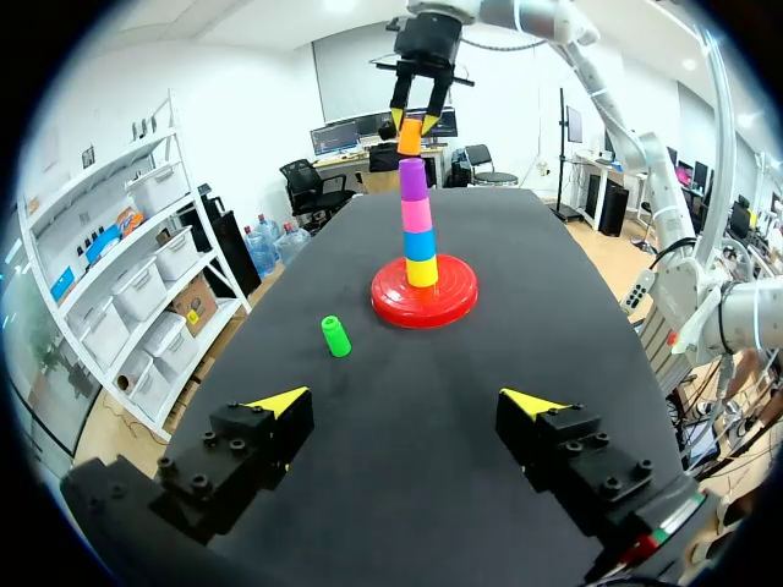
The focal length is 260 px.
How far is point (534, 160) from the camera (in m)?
2.710
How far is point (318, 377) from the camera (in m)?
0.315
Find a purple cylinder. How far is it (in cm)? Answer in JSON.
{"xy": [414, 190], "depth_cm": 31.2}
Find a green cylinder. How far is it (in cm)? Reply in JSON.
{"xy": [335, 335], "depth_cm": 32.1}
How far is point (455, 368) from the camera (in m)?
0.300
